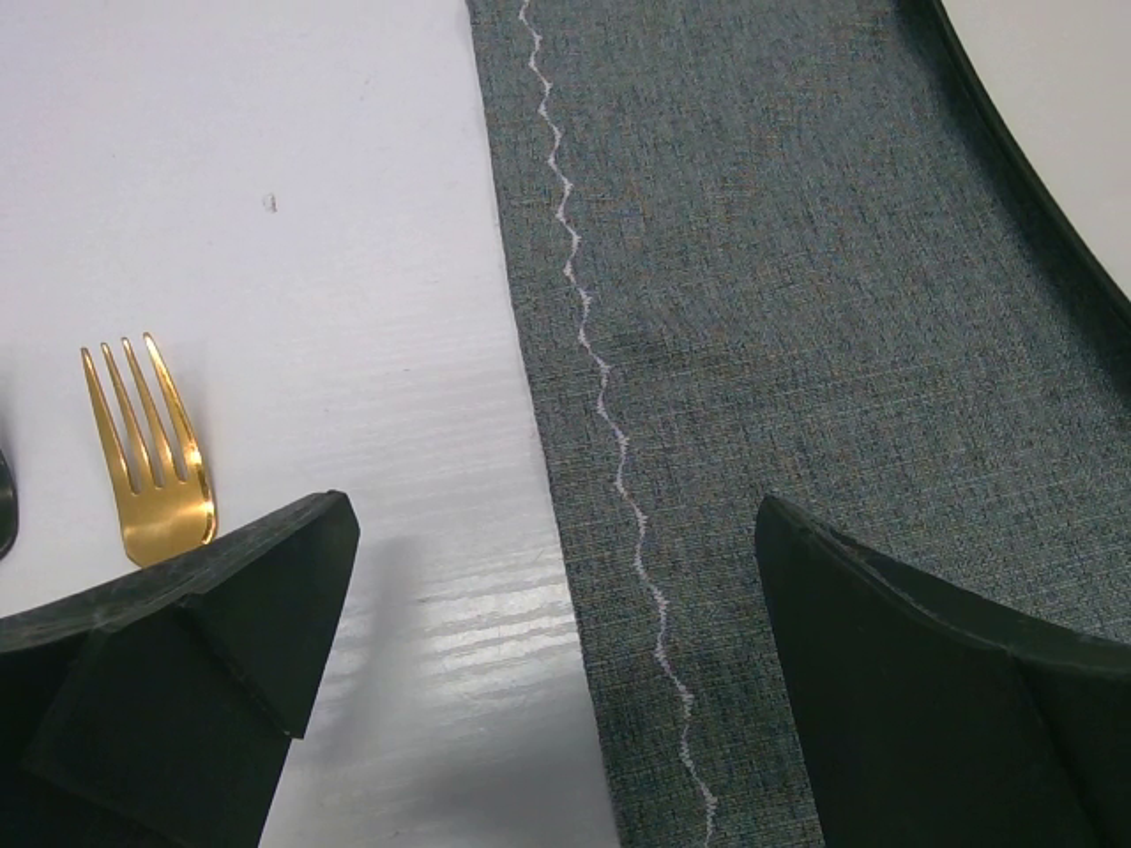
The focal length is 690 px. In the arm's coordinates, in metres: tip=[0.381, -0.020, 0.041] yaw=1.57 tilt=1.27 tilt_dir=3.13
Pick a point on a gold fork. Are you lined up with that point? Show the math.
Gold fork: pixel (166, 507)
Spot straight below the gripper: (553, 537)
Offset right in the picture: about -0.099 m
Offset up in the picture: about 0.006 m
Picture right, in the arm's axes = (cos(yaw), sin(yaw)) = (cos(1.57), sin(1.57)) = (0.001, 1.000)
Picture up, in the arm's axes = (-sin(yaw), cos(yaw)) = (-1.000, 0.001)
Move = offset right * picture right + offset up * picture up = -0.099 * (0.001, 1.000) + 0.006 * (-1.000, 0.001) = (-0.006, -0.099) m
Target = tip + move = (0.381, -0.020) + (-0.006, -0.099) = (0.375, -0.119) m
Length of the move = sqrt((-0.006)^2 + (-0.099)^2) = 0.099 m
Lined up (within 0.02 m)? 0.099 >= 0.02, so no
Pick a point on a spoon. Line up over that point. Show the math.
Spoon: pixel (9, 516)
Spot straight below the gripper: (553, 537)
Offset right in the picture: about -0.140 m
Offset up in the picture: about 0.003 m
Picture right, in the arm's axes = (cos(yaw), sin(yaw)) = (cos(1.57), sin(1.57)) = (0.001, 1.000)
Picture up, in the arm's axes = (-sin(yaw), cos(yaw)) = (-1.000, 0.001)
Move = offset right * picture right + offset up * picture up = -0.140 * (0.001, 1.000) + 0.003 * (-1.000, 0.001) = (-0.003, -0.140) m
Target = tip + move = (0.381, -0.020) + (-0.003, -0.140) = (0.378, -0.160) m
Length of the move = sqrt((-0.003)^2 + (-0.140)^2) = 0.140 m
Already lined up (within 0.02 m)? 0.140 >= 0.02, so no
